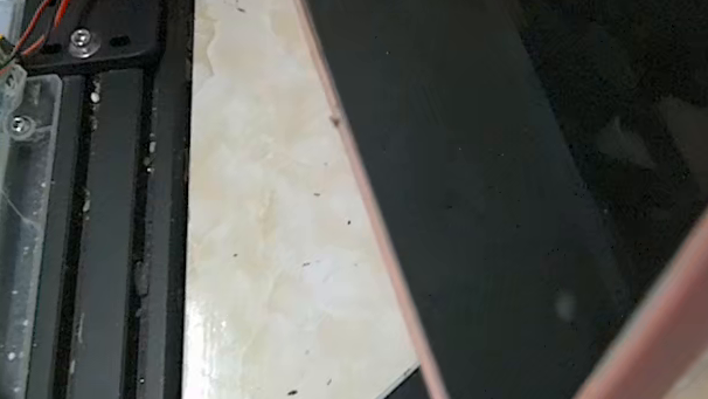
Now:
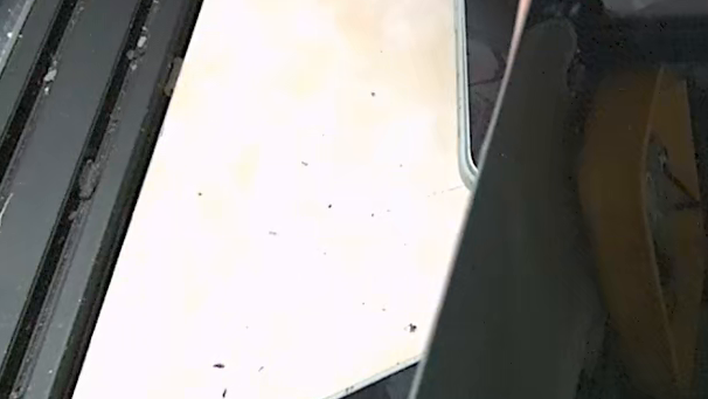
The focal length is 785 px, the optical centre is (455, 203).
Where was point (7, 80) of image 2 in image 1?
[53, 222]
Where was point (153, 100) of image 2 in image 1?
[175, 190]
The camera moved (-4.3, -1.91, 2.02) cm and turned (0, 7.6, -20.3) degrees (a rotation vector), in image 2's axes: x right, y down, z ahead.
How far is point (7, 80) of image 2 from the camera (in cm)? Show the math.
Match in image 1: (53, 222)
Lens distortion: small, but non-square pixels can throw off triangulation
Estimated depth ≈ 32.0 cm
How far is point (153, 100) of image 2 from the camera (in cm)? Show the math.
Match in image 1: (175, 190)
Lens distortion: small, but non-square pixels can throw off triangulation
Estimated depth ≈ 33.8 cm
